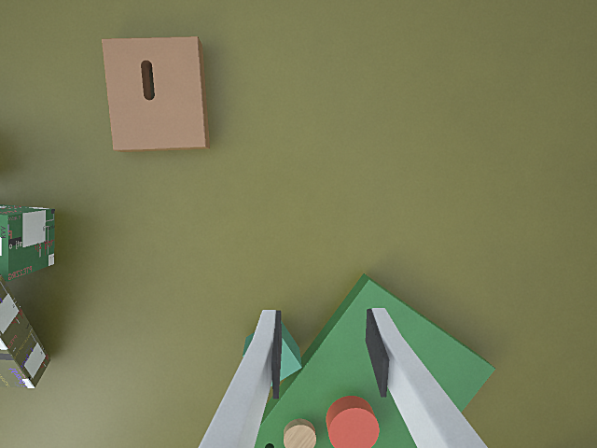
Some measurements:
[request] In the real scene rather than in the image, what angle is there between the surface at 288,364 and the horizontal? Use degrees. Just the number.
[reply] 0
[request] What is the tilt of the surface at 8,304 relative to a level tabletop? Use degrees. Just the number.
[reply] 90
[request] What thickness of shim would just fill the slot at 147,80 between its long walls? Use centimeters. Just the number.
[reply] 0.7
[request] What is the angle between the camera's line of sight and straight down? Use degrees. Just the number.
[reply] 8
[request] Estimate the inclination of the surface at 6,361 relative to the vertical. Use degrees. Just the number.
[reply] 58
